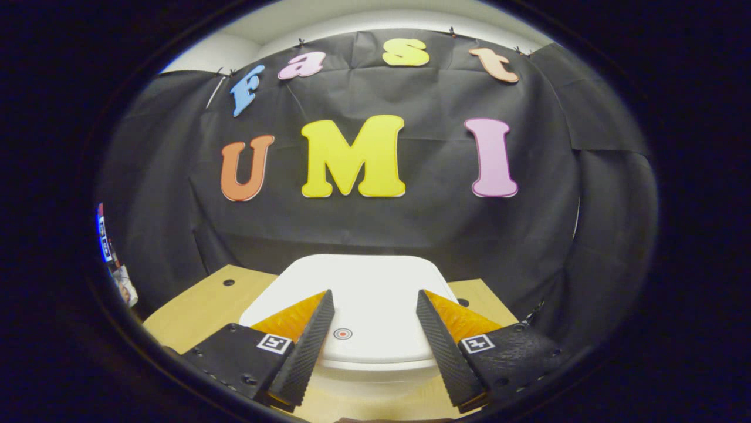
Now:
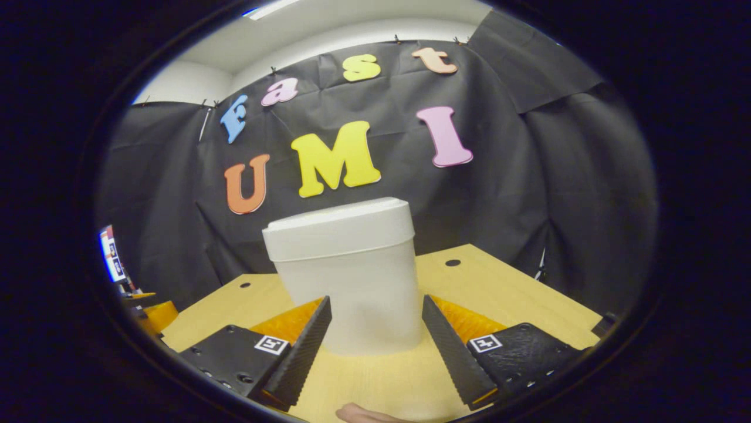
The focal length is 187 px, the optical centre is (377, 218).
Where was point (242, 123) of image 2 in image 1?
[251, 96]
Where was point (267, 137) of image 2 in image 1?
[276, 115]
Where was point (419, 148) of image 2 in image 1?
[458, 166]
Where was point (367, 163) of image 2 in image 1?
[392, 171]
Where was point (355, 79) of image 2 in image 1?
[396, 64]
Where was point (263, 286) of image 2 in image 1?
[249, 288]
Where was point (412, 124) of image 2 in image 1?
[456, 133]
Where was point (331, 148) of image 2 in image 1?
[350, 142]
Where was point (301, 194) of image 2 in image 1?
[304, 192]
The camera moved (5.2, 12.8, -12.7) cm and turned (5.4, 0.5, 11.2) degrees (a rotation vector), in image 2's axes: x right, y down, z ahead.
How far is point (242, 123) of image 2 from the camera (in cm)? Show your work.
In image 1: (251, 96)
Lens distortion: too large to triangulate
Depth by eye ≈ 71.6 cm
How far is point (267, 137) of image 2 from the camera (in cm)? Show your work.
In image 1: (276, 115)
Lens distortion: too large to triangulate
Depth by eye ≈ 72.4 cm
